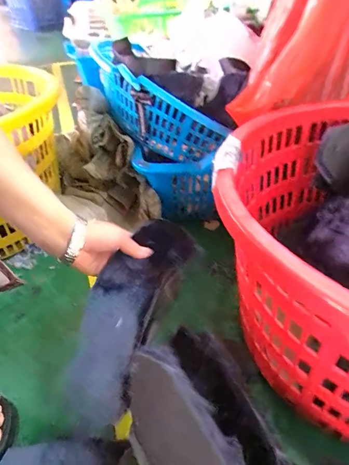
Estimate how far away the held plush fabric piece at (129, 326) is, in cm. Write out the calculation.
Opposite edges: (165, 220), (75, 428)
Real span ≈ 27.6 cm
Apparent span = √((165 - 75)² + (428 - 220)²) = 227 px
Focal length ≈ 320 px
Depth = focal length · real span / apparent span = 320 · 27.6 / 227 = 38.9 cm
